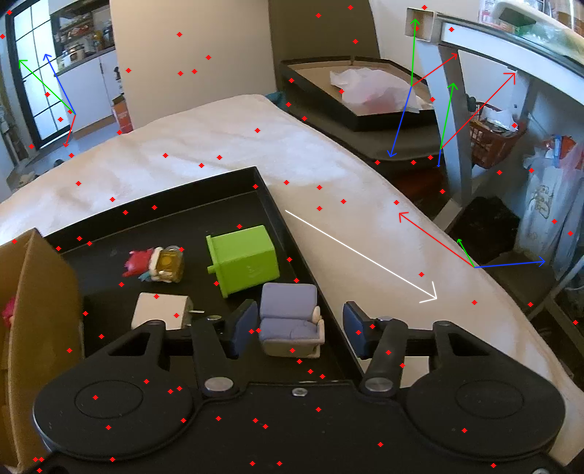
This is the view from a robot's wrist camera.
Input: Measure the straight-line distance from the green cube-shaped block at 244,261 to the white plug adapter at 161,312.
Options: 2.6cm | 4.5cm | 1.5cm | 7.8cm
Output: 7.8cm
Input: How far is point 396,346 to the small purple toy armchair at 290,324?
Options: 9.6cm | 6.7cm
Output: 9.6cm
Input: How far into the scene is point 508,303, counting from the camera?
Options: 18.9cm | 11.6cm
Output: 18.9cm
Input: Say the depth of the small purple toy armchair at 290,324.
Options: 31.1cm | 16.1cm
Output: 16.1cm
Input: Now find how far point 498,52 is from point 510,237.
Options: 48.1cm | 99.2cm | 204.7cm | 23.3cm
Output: 48.1cm
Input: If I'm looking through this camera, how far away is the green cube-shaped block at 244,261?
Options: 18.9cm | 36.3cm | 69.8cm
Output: 18.9cm
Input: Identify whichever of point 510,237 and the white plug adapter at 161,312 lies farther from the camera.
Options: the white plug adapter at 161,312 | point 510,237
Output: point 510,237
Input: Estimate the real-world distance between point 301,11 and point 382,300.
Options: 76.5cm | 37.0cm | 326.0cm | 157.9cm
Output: 76.5cm
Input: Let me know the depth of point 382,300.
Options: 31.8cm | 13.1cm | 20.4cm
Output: 20.4cm
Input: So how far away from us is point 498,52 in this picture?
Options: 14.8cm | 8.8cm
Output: 14.8cm
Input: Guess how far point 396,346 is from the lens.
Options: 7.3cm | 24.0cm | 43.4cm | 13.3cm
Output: 7.3cm
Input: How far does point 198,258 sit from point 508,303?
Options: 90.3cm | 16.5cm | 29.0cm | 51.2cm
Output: 29.0cm
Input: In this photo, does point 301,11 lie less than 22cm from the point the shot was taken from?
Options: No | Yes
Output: No
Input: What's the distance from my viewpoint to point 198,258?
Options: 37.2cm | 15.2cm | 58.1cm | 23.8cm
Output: 23.8cm
